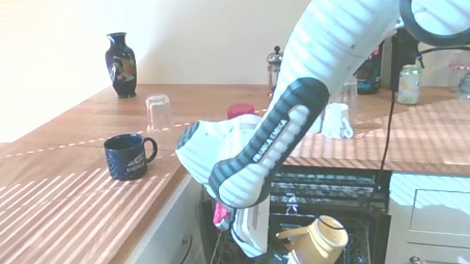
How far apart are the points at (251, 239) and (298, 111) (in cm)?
29.4
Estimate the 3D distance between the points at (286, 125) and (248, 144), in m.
0.069
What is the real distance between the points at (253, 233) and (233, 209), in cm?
5.8
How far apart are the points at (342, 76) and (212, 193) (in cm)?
34.3
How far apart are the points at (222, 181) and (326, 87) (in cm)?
21.4
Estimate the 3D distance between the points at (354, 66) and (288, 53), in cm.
9.3
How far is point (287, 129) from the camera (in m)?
0.597
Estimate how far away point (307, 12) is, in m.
0.594
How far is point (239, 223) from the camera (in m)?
0.773
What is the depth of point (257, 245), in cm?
77.3
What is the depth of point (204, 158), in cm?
74.5
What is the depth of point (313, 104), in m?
0.576
